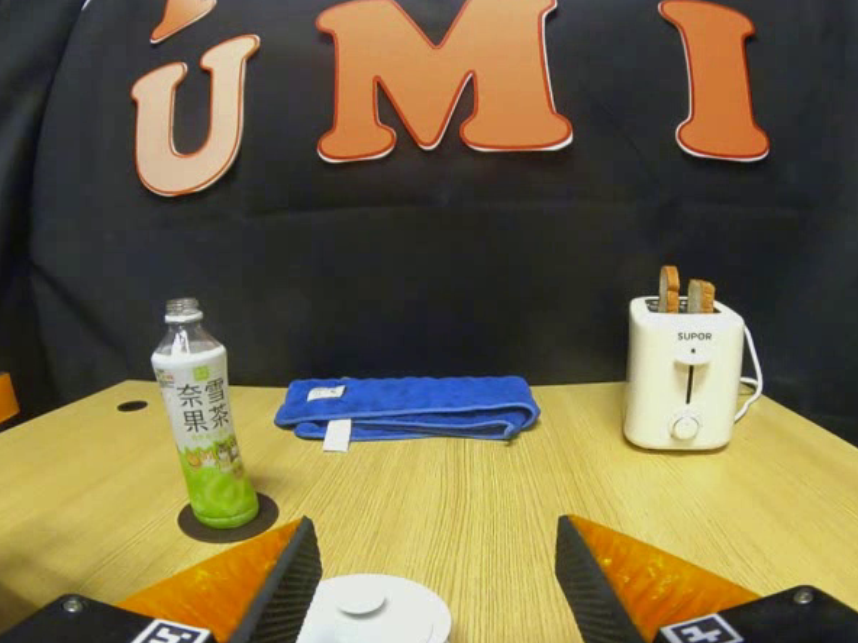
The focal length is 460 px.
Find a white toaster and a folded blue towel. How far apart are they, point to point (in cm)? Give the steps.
White toaster: pixel (684, 374), depth: about 42.5 cm
Folded blue towel: pixel (406, 403), depth: about 59.2 cm
Gap in the image plane: about 29.8 cm
Depth gap = 59.2 - 42.5 = 16.7 cm
Distance = sqrt(gap in the image plane^2 + depth gap^2) = sqrt(29.8^2 + 16.7^2) = 34.2 cm
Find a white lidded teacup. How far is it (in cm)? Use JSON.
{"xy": [371, 636], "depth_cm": 17.0}
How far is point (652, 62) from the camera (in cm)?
53.1
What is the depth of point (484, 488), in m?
0.42
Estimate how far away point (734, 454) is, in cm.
41.4
